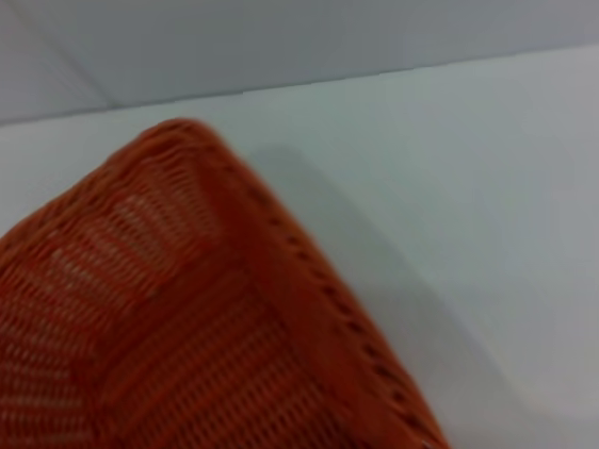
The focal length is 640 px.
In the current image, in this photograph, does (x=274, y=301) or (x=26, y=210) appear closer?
(x=274, y=301)

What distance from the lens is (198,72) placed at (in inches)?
18.63

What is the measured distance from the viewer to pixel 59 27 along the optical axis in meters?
0.441

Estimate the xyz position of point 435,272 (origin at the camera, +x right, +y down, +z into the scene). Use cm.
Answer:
(7.8, 2.8, 37.0)

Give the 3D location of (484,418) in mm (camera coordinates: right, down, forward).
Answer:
(93, 98, 325)

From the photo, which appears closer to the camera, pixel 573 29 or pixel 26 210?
pixel 573 29

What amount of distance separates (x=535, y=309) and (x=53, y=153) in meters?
0.405

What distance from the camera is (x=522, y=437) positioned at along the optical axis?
0.314m

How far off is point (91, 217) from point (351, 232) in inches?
6.14

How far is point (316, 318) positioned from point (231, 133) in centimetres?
20.6

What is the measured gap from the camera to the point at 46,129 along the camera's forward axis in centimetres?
56.8

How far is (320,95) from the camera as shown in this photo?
464mm

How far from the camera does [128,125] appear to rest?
53.0 cm

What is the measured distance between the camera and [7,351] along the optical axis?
0.389 meters

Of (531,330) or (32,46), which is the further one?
(32,46)

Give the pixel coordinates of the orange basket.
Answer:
(183, 338)

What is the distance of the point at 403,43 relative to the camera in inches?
16.23

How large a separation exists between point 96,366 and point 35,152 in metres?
0.228
